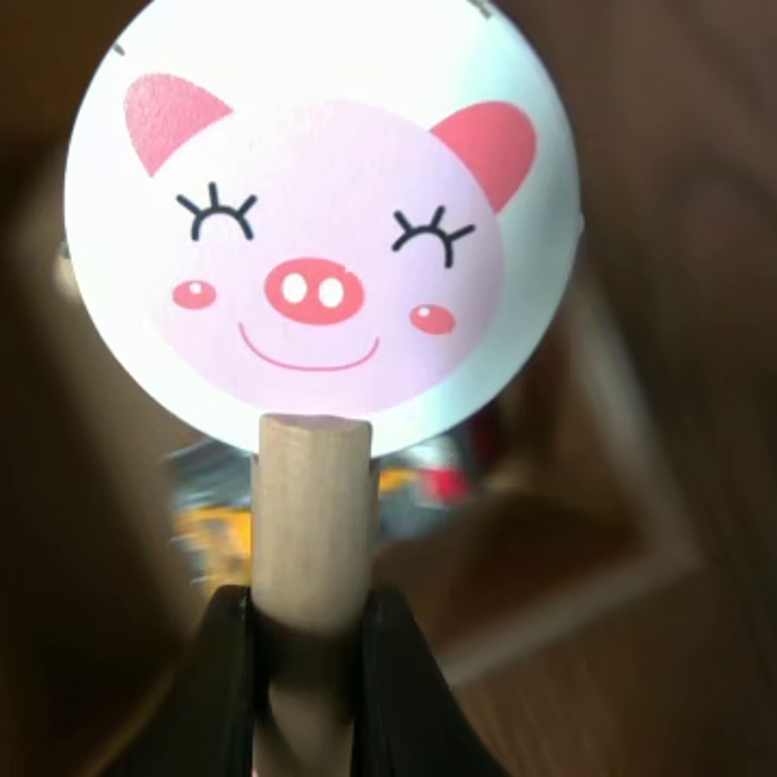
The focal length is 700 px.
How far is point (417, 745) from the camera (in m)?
0.060
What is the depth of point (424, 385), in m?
0.091
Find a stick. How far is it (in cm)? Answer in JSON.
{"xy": [314, 467], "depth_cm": 8.2}
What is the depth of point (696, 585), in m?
0.279
